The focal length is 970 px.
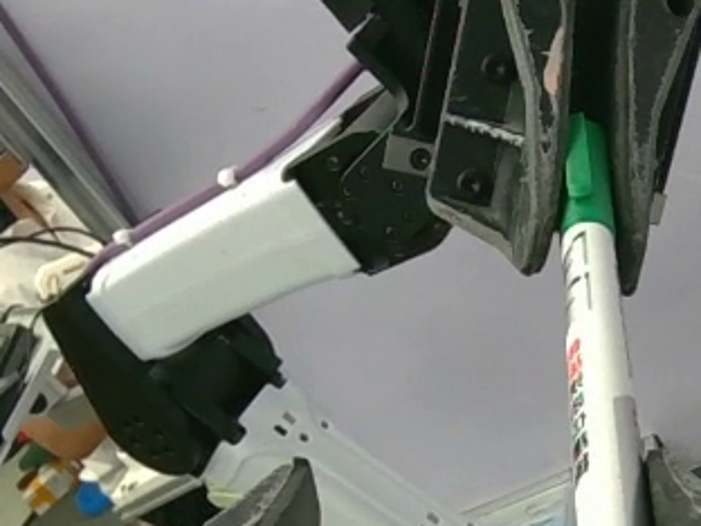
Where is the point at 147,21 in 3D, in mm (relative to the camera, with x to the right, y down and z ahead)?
(-151, -182, 796)

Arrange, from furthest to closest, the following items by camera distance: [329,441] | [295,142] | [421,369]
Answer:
[421,369], [329,441], [295,142]

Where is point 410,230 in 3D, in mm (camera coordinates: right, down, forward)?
(25, -12, 394)

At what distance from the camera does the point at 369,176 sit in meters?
0.390

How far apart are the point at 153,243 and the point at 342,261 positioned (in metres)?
0.110

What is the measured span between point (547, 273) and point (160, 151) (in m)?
0.336

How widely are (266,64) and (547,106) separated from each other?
1.975 feet

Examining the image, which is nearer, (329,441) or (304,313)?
(329,441)

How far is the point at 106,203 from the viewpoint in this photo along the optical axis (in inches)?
33.91

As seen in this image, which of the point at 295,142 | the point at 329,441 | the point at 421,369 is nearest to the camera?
the point at 295,142

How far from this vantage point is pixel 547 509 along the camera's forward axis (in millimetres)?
875

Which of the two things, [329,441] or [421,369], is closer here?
[329,441]

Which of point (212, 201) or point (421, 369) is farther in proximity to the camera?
point (421, 369)

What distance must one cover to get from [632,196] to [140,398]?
400 mm

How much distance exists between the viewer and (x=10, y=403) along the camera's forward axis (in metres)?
0.843

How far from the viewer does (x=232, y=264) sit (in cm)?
47.0

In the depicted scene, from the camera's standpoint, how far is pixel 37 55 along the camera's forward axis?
0.834m

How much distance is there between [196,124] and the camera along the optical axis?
0.827 metres

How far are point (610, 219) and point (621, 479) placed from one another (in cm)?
7.2

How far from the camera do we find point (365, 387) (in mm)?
916

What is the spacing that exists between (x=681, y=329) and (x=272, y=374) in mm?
402

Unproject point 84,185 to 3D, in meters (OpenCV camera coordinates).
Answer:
(-0.214, -0.060, 0.849)

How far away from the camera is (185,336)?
0.519 metres
